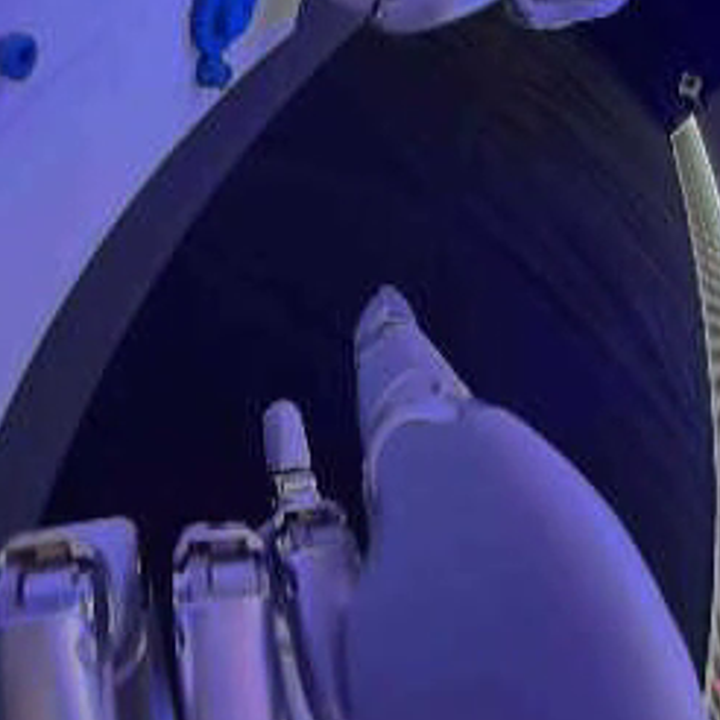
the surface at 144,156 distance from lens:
0.25 meters
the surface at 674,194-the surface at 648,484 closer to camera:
the surface at 648,484
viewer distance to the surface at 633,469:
0.96 meters
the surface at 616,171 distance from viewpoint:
1.54 meters
